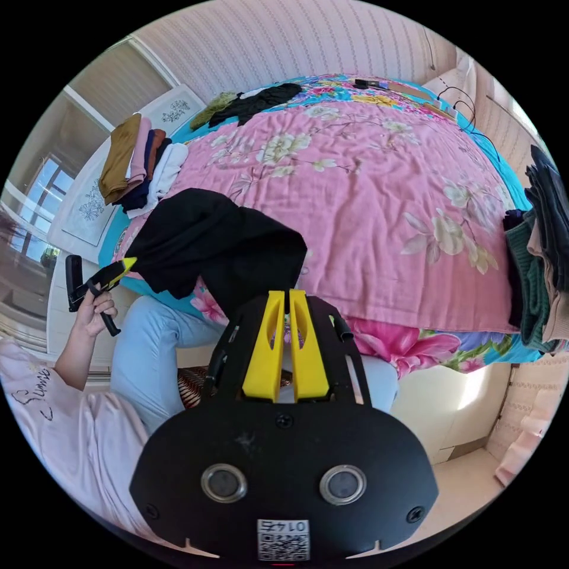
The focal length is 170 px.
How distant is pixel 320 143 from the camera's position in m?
0.350

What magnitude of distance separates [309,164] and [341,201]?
153 mm

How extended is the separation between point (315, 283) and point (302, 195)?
0.625 ft

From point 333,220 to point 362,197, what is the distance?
3.09 inches

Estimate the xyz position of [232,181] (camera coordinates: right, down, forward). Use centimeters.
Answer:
(-15.8, -31.7, 40.7)

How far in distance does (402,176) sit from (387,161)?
6.0 cm

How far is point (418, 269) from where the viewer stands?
0.218 metres

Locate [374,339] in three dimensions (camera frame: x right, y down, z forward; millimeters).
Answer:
(140, 76, 237)

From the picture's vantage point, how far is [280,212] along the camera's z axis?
318 mm

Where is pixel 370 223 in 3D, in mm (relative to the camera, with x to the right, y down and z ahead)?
(146, -118, 255)

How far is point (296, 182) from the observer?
0.325 meters

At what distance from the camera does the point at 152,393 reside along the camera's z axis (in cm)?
27.3

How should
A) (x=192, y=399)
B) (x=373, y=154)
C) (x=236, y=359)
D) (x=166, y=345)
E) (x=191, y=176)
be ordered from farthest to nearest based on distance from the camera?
(x=191, y=176) → (x=166, y=345) → (x=192, y=399) → (x=373, y=154) → (x=236, y=359)

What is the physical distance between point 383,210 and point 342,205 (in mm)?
76

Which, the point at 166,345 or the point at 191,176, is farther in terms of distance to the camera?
the point at 191,176

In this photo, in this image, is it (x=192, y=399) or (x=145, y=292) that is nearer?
(x=192, y=399)

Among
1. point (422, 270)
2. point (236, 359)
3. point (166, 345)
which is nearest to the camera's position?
point (236, 359)

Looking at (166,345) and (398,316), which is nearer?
(398,316)

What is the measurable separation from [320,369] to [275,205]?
340 mm

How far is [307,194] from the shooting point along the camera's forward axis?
30.8 centimetres

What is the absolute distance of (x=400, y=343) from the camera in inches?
9.11

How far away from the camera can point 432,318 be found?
0.663 feet

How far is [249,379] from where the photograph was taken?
0.062 metres
